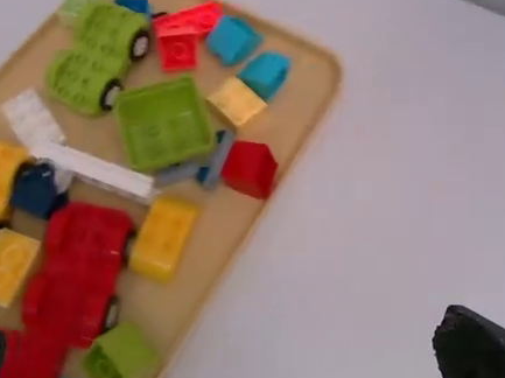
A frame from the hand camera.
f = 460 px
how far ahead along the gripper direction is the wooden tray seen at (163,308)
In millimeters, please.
176 mm

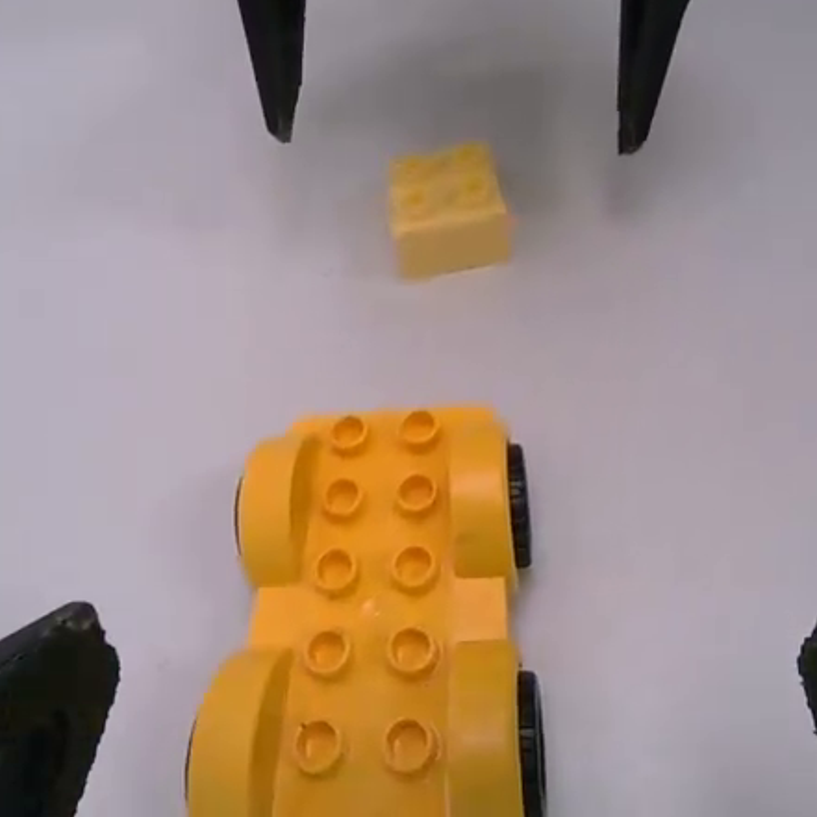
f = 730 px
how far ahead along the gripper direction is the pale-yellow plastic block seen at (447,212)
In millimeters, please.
135 mm

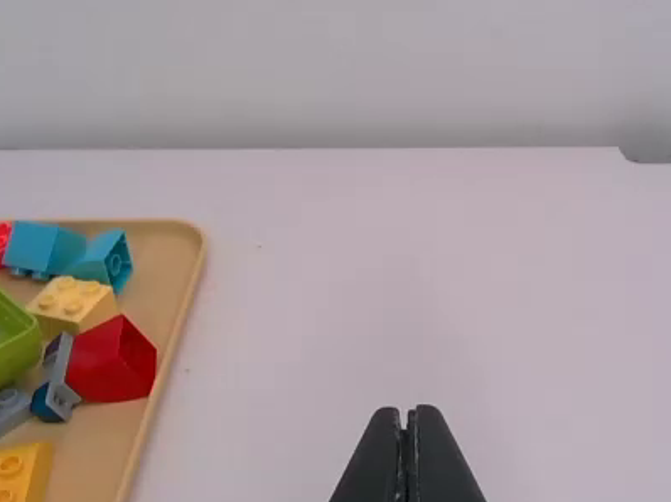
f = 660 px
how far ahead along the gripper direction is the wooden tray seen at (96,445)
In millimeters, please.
155 mm

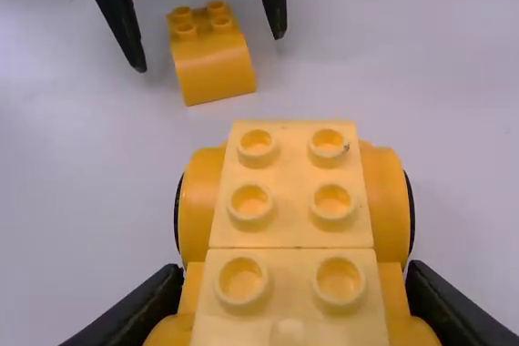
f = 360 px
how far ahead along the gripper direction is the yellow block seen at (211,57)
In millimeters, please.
84 mm

